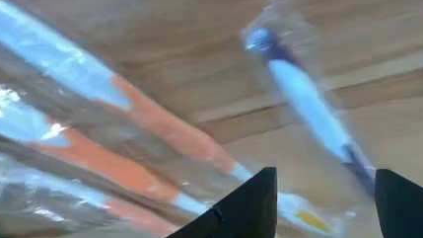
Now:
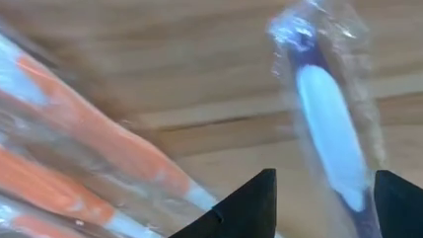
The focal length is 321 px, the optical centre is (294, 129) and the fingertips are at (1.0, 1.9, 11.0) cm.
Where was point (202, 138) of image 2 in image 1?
[241, 126]
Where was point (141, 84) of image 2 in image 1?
[198, 88]
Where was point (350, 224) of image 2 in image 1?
[357, 184]
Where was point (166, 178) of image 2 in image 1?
[214, 160]
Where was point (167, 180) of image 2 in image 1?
[215, 162]
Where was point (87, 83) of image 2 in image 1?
[159, 91]
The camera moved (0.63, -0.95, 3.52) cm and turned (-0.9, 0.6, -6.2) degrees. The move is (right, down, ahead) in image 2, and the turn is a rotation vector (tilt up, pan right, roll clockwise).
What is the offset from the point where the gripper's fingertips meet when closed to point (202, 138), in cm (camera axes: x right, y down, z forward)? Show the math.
Same point in image 1: (241, 126)
Lens distortion: small
Corrected for the turn = (241, 126) rotated by (0.9, -0.6, 6.2) degrees = (238, 115)
Parallax in x = 238 - 202 = 36 px
Pixels from centre = 238 - 294 = -56 px
Depth = (focal length * move right - pixels from centre * move ahead) / parallax = (321 * 0.63 - (-56) * 3.52) / 36 = (202.23 - (-197.12)) / 36 = 399.35 / 36 = 11.1 cm
Right of the camera = (x - centre x) * depth / focal length = (202 - 294) * 11.1 / 321 = -3.2 cm
Down from the camera = (y - centre y) * depth / focal length = (138 - 129) * 11.1 / 321 = 0.3 cm
From the fingertips = (right, down, depth) - fingertips = (-3.2, 0.3, 11.1) - (1.0, 1.9, 11.0) = (-4.2, -1.6, 0.1) cm
Between the fingers? maybe
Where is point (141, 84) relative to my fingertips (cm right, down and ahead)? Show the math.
Same point in image 1: (198, 88)
Lens distortion: small
Corrected for the turn = (198, 88) rotated by (0.9, -0.6, 6.2) degrees = (199, 72)
Parallax in x = 199 - 141 = 58 px
Pixels from centre = 199 - 294 = -95 px
Depth = (focal length * move right - pixels from centre * move ahead) / parallax = (321 * 0.63 - (-95) * 3.52) / 58 = (202.23 - (-334.4)) / 58 = 536.63 / 58 = 9.3 cm
Right of the camera = (x - centre x) * depth / focal length = (141 - 294) * 9.3 / 321 = -4.4 cm
Down from the camera = (y - centre y) * depth / focal length = (84 - 129) * 9.3 / 321 = -1.3 cm
From the fingertips = (right, down, depth) - fingertips = (-4.4, -1.3, 9.3) - (1.0, 1.9, 11.0) = (-5.4, -3.2, -1.7) cm
Between the fingers? no
